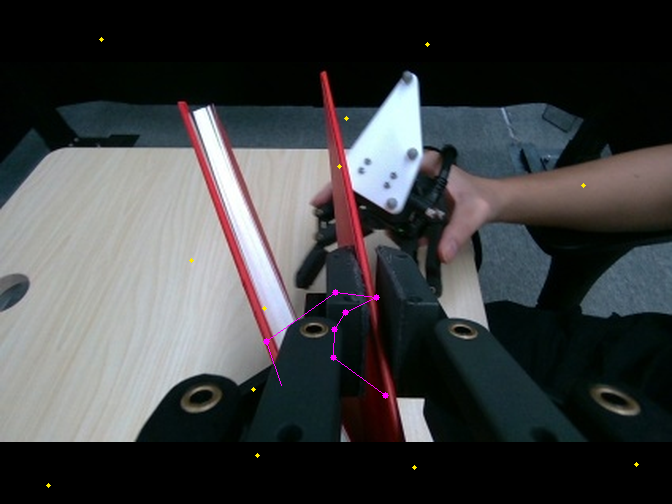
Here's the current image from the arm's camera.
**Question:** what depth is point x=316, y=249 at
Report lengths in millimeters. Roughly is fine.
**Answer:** 293 millimetres

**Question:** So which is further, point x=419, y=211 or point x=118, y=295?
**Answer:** point x=118, y=295

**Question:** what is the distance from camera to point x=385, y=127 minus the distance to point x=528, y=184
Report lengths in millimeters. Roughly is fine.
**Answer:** -125 millimetres

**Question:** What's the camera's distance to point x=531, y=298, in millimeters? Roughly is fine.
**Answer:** 1040 millimetres

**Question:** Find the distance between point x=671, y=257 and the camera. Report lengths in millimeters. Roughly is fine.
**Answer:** 1102 millimetres

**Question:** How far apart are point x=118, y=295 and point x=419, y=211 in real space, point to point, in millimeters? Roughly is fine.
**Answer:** 329 millimetres

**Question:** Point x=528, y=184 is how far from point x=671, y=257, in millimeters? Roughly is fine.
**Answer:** 1178 millimetres

